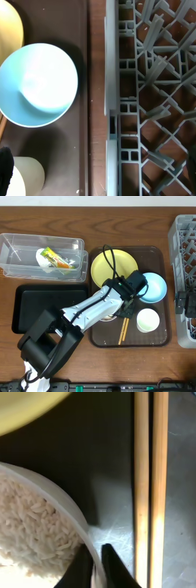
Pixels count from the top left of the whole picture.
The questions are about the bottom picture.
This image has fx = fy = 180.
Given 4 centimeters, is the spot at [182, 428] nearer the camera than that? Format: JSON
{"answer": false}
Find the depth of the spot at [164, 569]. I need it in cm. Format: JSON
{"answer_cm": 12.0}
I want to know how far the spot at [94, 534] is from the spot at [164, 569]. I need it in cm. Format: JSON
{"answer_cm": 5.5}
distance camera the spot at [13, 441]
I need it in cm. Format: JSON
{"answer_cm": 9.0}
